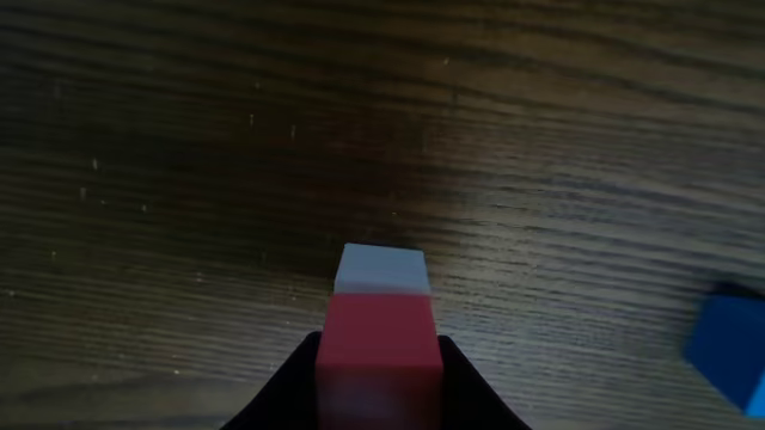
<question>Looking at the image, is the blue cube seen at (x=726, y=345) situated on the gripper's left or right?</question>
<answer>Should be right.</answer>
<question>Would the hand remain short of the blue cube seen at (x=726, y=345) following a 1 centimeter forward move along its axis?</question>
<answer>Yes.</answer>
